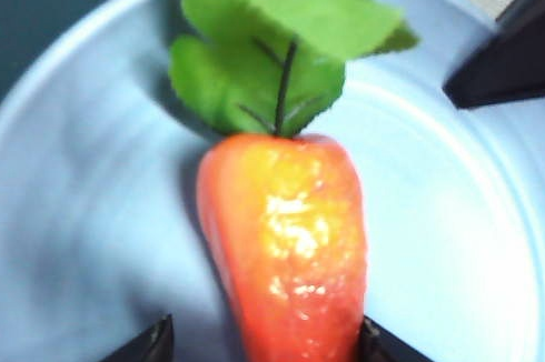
<question>From the jaws, how far left or right is the carrot near (289, 265)?</question>
<answer>0.006 meters to the right</answer>
<question>Point the gripper at the carrot near (289, 265): going by the camera picture, up or down?</question>
<answer>up</answer>
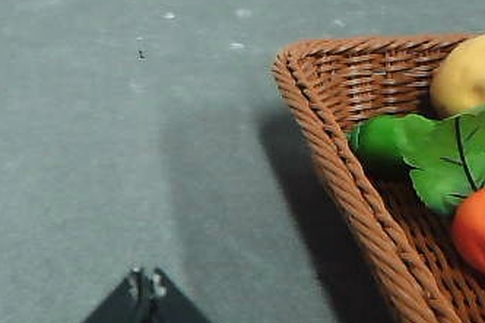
<question>From the jaws, how far left or right is the brown wicker basket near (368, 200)?</question>
<answer>0.083 meters to the right</answer>
